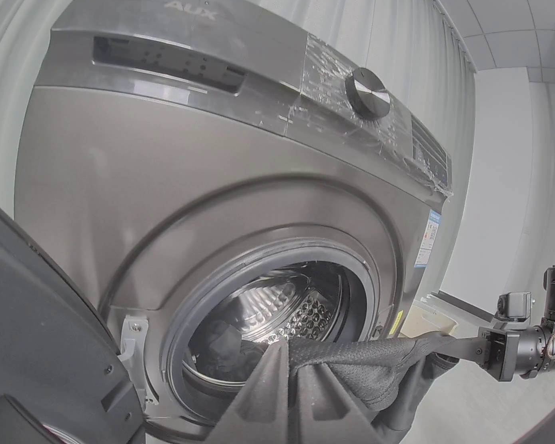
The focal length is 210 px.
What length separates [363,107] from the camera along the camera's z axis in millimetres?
181

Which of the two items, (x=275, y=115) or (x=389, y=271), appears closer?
(x=275, y=115)

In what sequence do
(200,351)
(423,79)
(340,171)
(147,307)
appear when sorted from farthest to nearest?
(423,79), (200,351), (340,171), (147,307)

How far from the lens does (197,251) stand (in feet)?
0.570

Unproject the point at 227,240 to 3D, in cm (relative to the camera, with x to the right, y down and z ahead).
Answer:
(-4.5, 1.6, 18.4)

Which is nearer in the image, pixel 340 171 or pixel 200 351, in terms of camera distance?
pixel 340 171

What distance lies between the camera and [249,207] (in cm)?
18.6

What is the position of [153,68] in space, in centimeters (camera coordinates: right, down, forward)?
(-8.8, -10.9, 11.5)

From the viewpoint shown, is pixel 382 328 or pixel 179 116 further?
pixel 382 328

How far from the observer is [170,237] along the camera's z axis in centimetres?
15.9

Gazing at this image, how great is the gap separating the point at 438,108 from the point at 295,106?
5.783 ft

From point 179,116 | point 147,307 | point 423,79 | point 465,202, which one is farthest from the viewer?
point 465,202

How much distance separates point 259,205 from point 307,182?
0.174ft

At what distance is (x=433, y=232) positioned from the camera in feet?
1.117

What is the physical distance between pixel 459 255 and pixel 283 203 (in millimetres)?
2543

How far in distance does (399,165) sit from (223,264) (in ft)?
0.803

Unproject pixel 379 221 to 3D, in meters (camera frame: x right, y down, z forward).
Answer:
(0.137, -0.001, 0.261)

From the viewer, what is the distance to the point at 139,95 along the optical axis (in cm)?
11.7

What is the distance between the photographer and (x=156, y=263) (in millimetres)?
158

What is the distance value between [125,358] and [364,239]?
291 millimetres

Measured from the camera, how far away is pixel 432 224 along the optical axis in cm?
33.0

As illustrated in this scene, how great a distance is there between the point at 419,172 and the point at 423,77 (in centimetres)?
146.1

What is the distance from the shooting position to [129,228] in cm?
13.5
